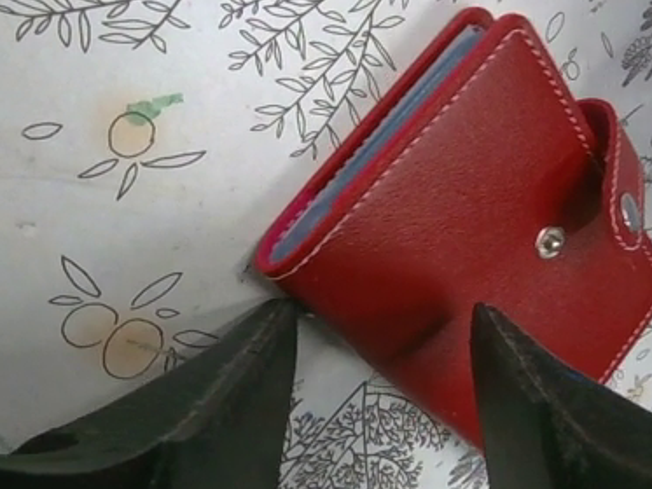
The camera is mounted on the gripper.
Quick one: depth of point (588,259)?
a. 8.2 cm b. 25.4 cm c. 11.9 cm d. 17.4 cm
d
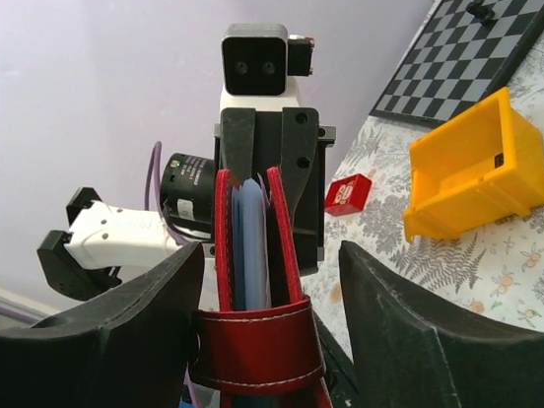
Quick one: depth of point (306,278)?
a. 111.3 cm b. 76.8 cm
b
